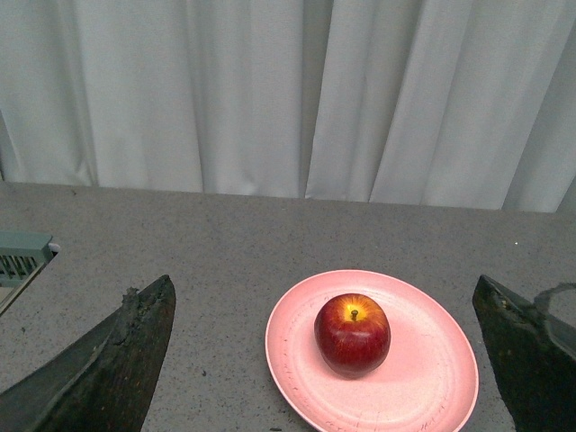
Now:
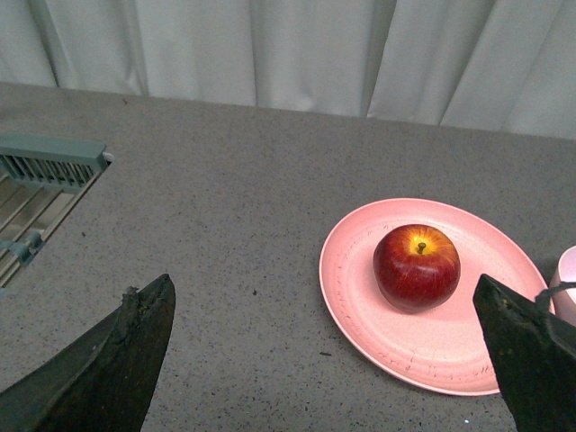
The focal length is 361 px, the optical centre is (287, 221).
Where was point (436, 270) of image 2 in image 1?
[368, 334]
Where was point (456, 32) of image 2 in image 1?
[371, 127]
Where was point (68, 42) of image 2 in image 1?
[18, 140]
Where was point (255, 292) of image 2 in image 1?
[204, 373]
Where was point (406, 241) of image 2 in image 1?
[340, 310]
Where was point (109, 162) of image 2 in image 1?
[55, 253]
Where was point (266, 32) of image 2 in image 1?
[210, 129]
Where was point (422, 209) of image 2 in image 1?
[357, 278]
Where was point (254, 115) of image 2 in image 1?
[201, 201]
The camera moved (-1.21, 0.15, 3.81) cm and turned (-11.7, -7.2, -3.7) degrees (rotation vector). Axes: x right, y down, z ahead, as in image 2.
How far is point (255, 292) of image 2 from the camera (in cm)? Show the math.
In image 1: (204, 373)
Lens distortion: small
With the camera's turn undone = (204, 373) rotated by (11.7, 7.2, 3.7) degrees = (248, 286)
Shift in x = 248 - 255 = -7 px, too small to triangulate
Depth: about 37.9 cm
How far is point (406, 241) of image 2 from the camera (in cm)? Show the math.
In image 1: (340, 310)
Lens distortion: small
With the camera's turn undone = (340, 310) rotated by (11.7, 7.2, 3.7) degrees = (382, 240)
Shift in x = 382 - 406 = -24 px
Pixels from centre = 382 - 287 = 95 px
Depth = (focal length * move right - pixels from centre * move ahead) / shift = (361 * (-1.21) - 95 * 3.81) / (-24) = (-436.81 - 361.95) / (-24) = -798.76 / (-24) = 33.3 cm
